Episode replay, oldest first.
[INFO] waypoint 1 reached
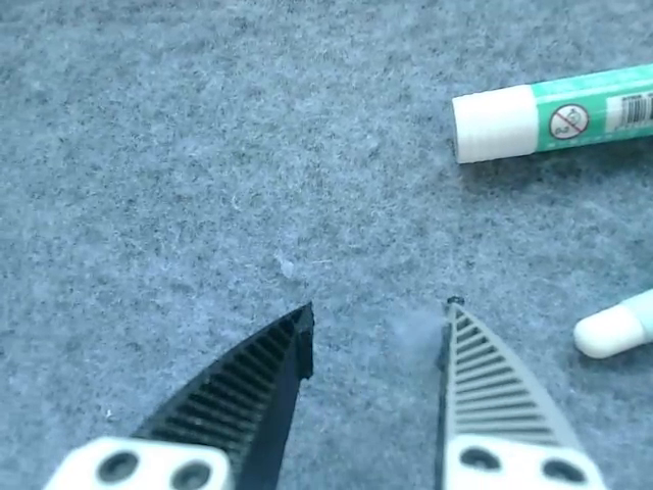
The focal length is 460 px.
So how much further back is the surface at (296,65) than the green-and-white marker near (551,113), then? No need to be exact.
34 millimetres

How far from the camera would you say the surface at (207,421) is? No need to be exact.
88 millimetres

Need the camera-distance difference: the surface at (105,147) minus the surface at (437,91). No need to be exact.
25 millimetres

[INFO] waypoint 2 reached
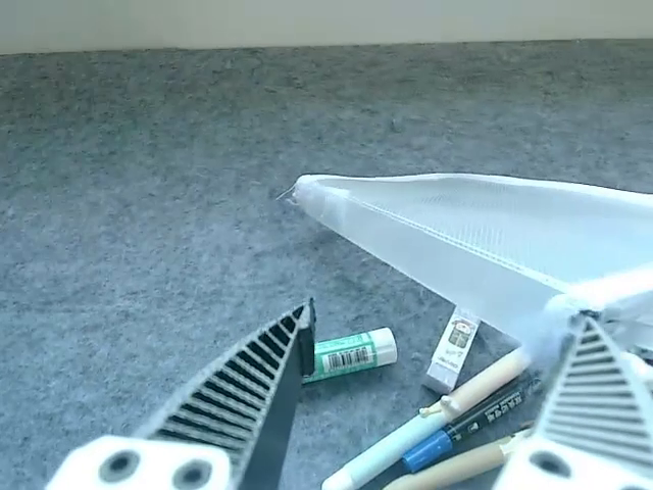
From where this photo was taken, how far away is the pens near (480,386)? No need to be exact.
249 millimetres

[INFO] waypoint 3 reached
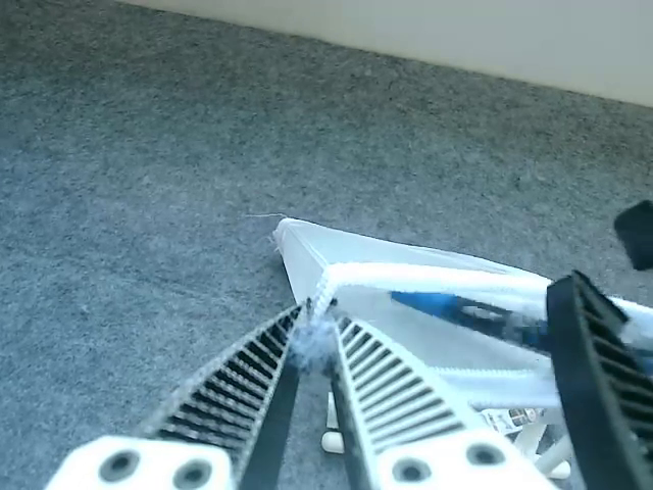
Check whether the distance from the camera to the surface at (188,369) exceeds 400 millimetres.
nope

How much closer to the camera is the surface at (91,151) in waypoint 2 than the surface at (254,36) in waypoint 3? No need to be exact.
88 millimetres

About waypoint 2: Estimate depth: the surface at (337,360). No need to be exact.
253 millimetres

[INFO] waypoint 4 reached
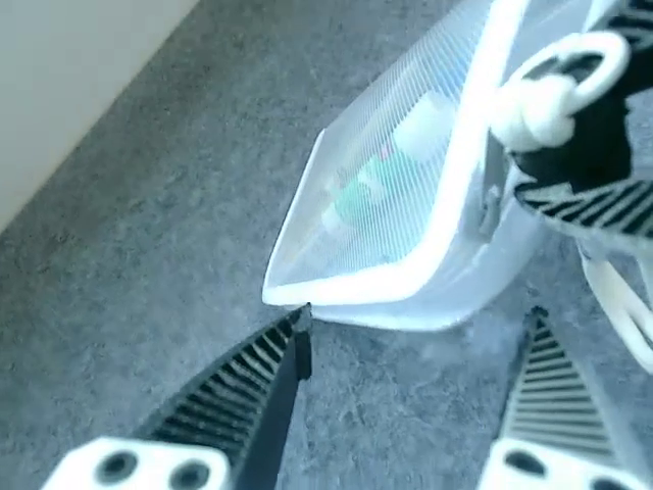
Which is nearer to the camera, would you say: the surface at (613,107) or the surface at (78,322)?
the surface at (613,107)

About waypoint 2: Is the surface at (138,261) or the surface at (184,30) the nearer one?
the surface at (138,261)

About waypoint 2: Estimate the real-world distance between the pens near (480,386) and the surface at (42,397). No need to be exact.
234 millimetres

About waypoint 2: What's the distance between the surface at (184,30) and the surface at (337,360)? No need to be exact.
356 millimetres

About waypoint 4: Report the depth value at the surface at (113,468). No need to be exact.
70 millimetres

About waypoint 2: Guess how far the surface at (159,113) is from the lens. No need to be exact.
387 millimetres

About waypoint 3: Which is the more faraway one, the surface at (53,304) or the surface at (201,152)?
the surface at (201,152)

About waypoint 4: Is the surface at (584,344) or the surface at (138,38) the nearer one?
the surface at (584,344)

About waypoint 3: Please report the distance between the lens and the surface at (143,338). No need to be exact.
289 millimetres

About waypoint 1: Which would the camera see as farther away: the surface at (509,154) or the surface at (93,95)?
the surface at (93,95)

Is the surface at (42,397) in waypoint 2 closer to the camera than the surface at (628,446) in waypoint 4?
nope

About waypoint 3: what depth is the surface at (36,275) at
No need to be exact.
307 millimetres

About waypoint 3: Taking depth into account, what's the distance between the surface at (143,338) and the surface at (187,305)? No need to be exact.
32 millimetres

